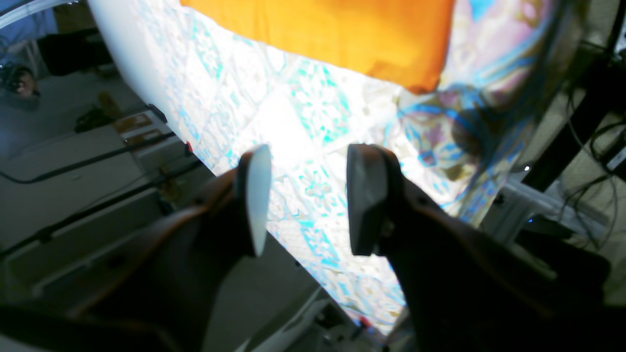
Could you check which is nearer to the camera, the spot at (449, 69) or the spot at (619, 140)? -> The spot at (449, 69)
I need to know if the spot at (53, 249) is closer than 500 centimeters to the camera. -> Yes
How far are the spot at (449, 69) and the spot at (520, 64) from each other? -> 3.5 centimeters
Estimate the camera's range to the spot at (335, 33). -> 21.2 centimeters
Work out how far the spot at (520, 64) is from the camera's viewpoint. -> 14.0 centimeters
